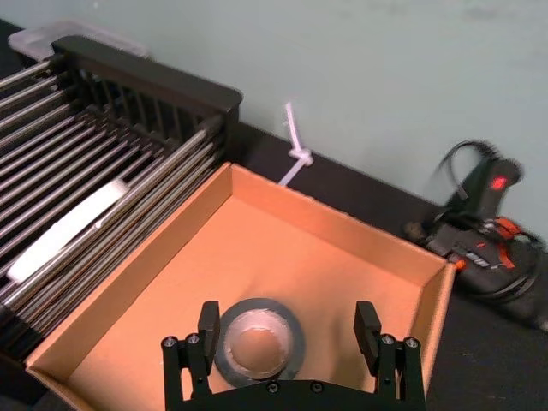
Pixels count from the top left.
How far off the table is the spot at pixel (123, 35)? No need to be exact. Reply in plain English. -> The spot at pixel (123, 35) is 5 centimetres above the table.
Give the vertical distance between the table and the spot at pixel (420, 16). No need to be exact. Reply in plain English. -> Relative to the table, the height of the spot at pixel (420, 16) is 15 centimetres.
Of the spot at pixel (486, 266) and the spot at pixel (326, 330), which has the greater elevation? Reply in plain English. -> The one that's higher is the spot at pixel (486, 266).
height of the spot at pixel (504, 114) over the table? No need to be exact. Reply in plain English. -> Relative to the table, the height of the spot at pixel (504, 114) is 10 centimetres.
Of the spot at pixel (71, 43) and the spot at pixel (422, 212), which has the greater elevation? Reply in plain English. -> The one that's higher is the spot at pixel (71, 43).
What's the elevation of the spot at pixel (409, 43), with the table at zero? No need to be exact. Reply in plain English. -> The spot at pixel (409, 43) is 13 centimetres above the table.
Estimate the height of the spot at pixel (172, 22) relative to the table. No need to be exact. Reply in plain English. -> Measured up from the table, the spot at pixel (172, 22) is at 9 centimetres.
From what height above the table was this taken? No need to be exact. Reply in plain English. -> The lens's height over the table is 24 centimetres.
